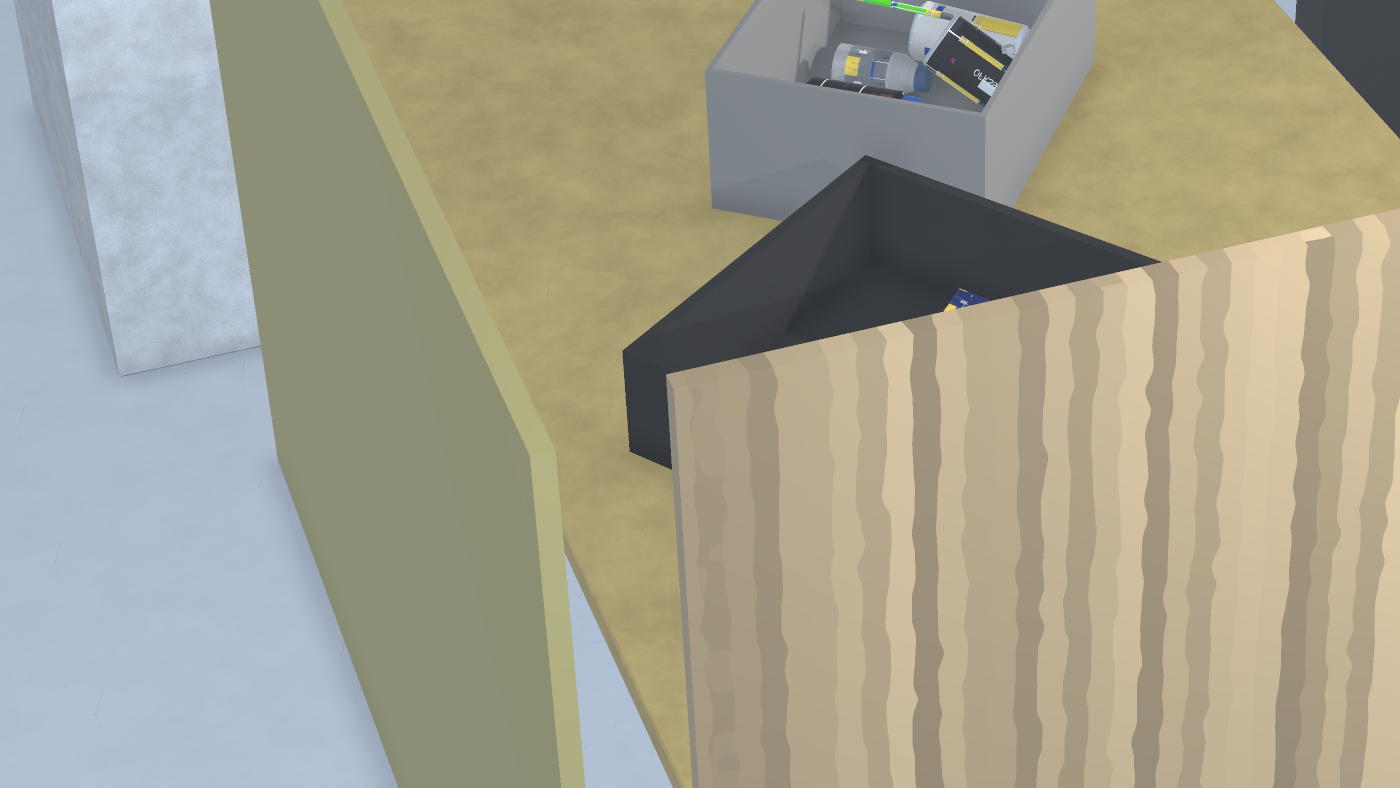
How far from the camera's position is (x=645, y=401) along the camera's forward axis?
10.905 ft

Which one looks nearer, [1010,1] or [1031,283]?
[1031,283]

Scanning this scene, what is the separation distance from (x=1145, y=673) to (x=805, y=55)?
1136 mm

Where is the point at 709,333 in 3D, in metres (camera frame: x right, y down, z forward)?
(0.009, -0.058, 3.400)

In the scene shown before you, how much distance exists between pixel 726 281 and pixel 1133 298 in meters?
0.738

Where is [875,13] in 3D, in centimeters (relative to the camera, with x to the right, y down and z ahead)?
(19.8, -42.9, 396.9)

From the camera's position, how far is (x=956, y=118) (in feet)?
11.560

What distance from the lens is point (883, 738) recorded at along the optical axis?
9.554 ft

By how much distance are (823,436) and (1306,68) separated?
4.451ft

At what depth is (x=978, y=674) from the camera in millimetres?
2904

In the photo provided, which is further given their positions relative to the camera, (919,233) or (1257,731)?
(919,233)

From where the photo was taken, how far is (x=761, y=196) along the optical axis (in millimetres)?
3672

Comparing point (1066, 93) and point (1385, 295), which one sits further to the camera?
point (1066, 93)

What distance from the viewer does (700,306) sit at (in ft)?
11.056

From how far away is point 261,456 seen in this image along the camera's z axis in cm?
446.8

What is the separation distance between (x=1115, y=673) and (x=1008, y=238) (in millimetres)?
651

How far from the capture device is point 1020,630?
113.78 inches
